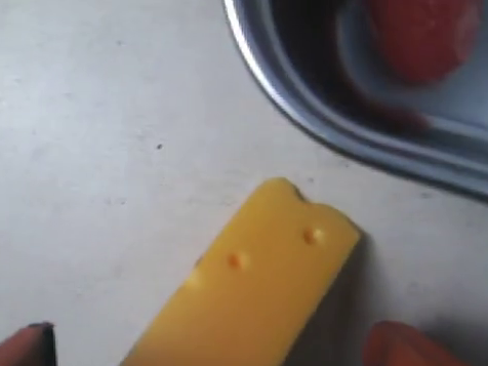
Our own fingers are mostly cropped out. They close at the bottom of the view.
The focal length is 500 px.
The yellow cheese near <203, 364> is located 0.4 cm from the end effector's fingertips.
